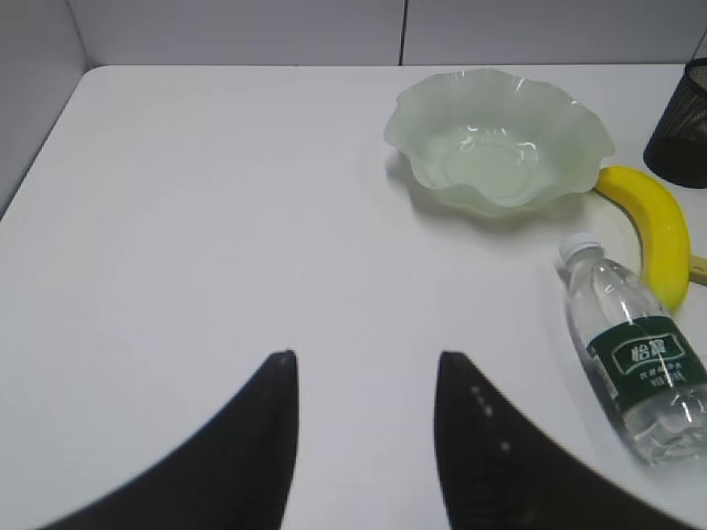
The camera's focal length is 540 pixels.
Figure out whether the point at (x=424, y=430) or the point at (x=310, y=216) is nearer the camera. The point at (x=424, y=430), I think.
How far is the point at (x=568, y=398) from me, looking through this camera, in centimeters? Roughly 38.8 centimetres from the viewpoint.
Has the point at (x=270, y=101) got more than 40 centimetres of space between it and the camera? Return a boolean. true
